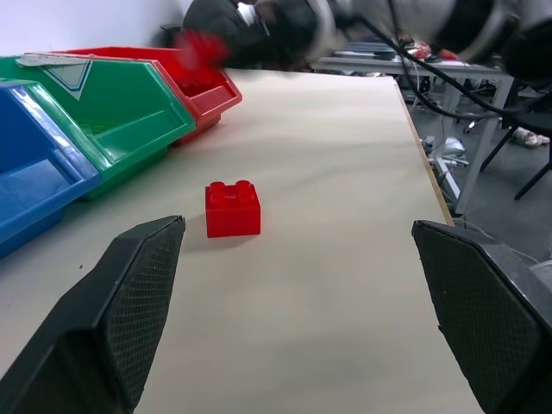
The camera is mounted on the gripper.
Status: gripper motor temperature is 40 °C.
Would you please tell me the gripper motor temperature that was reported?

The reported gripper motor temperature is 40 °C.

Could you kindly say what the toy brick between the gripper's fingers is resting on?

On the pale tabletop.

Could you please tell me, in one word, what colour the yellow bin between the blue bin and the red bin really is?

Green

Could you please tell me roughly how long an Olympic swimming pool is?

An Olympic swimming pool is 50 metres long.

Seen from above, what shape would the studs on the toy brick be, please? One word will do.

Round

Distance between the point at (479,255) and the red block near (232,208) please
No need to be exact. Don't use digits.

Six inches.

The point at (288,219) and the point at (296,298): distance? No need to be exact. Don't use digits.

Three inches.

